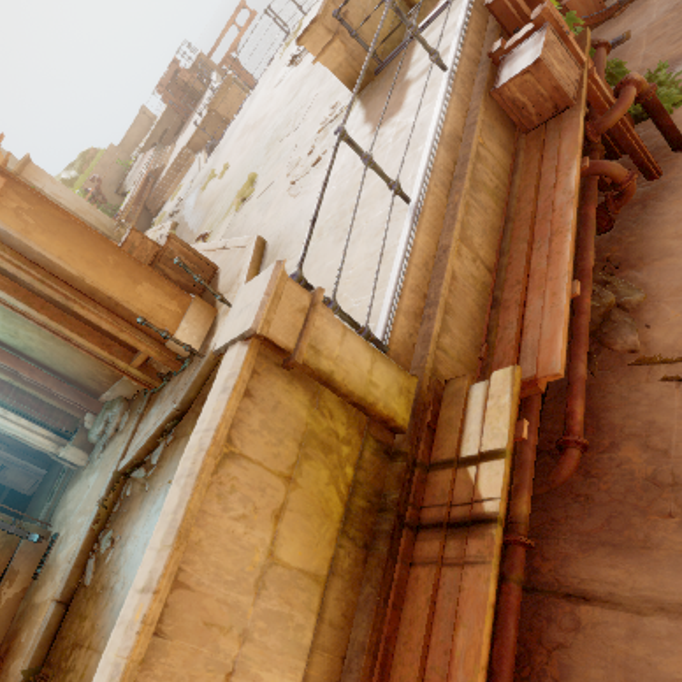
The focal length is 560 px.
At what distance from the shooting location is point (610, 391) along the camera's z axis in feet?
18.5

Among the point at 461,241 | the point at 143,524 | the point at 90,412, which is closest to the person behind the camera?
the point at 461,241

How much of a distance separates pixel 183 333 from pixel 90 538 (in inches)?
127

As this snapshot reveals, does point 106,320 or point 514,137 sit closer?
point 514,137

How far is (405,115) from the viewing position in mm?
7235

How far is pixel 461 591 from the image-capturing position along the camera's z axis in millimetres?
3366

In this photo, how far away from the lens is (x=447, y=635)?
3.27m

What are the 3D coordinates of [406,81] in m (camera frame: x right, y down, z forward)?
(0.77, -3.20, 7.86)

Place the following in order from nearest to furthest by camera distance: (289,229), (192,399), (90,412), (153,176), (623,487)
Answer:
(623,487)
(192,399)
(289,229)
(90,412)
(153,176)

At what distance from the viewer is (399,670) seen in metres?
3.32

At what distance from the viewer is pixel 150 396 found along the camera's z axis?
867 centimetres

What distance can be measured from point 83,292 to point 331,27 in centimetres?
510

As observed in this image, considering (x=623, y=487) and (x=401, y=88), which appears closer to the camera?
(x=623, y=487)

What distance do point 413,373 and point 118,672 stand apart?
3.05m

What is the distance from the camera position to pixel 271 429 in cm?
359

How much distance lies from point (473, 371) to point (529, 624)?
6.92 feet

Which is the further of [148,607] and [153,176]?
[153,176]

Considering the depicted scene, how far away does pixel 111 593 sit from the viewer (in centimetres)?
601

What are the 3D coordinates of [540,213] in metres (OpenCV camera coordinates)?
(1.88, -1.17, 5.96)

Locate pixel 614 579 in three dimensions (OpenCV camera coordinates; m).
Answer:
(2.08, 1.84, 4.34)

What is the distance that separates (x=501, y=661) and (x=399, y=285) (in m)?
3.06

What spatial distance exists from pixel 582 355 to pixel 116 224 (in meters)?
17.0

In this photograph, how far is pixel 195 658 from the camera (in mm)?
2751
